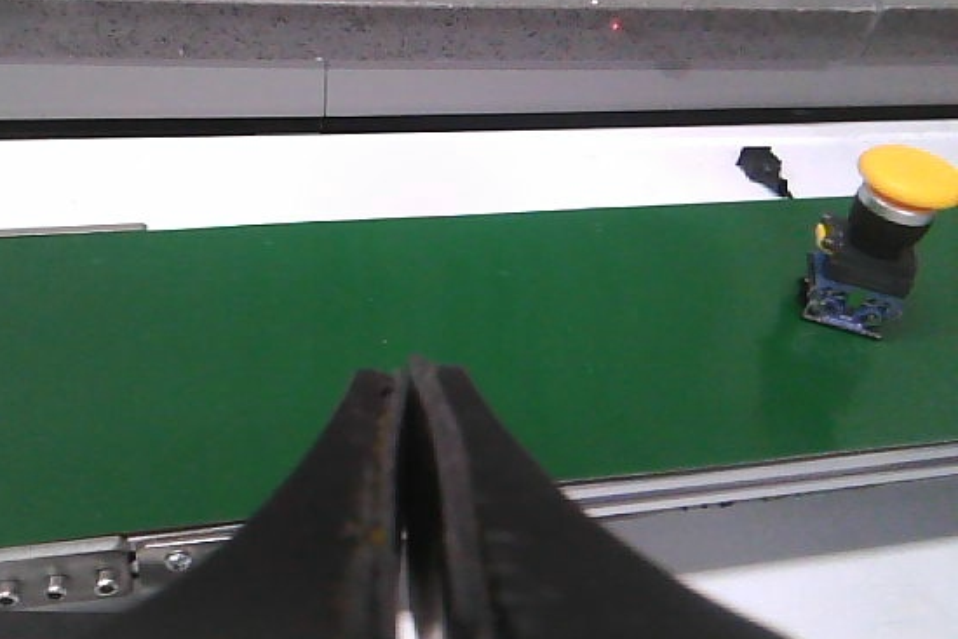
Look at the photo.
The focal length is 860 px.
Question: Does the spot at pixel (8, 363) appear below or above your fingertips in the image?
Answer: above

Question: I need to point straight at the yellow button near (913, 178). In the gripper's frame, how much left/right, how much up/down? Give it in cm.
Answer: 21.3 centimetres to the right, 3.2 centimetres down

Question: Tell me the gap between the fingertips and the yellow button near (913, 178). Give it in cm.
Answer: 32.1 centimetres

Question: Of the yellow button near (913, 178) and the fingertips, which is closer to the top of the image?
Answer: the yellow button near (913, 178)

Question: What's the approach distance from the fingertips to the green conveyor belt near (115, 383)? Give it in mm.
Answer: 183 millimetres

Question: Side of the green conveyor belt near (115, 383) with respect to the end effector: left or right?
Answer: left

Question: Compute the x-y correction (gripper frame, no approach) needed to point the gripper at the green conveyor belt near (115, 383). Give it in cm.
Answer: 10.3 centimetres to the left, 9.3 centimetres down

